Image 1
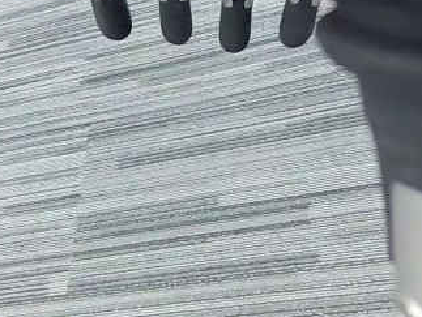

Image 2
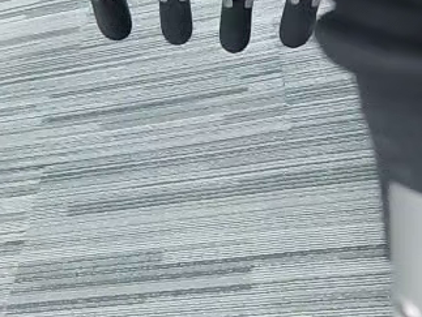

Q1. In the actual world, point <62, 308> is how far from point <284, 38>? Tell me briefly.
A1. About 0.522 m.

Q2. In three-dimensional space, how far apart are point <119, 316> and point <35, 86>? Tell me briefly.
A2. roughly 0.512 m

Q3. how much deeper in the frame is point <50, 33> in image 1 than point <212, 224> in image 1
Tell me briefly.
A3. Roughly 0.281 m farther from the camera.

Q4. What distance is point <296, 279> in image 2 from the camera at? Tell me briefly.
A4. 0.535 m.

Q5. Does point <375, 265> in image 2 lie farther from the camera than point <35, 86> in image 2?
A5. no

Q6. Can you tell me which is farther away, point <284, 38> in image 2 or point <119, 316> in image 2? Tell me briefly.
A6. Point <119, 316> in image 2 is further away.

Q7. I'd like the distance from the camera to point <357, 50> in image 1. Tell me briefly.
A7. Estimated at 0.063 m.

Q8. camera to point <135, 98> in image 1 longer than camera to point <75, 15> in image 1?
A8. no

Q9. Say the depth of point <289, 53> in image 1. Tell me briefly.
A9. Depth: 0.705 m.

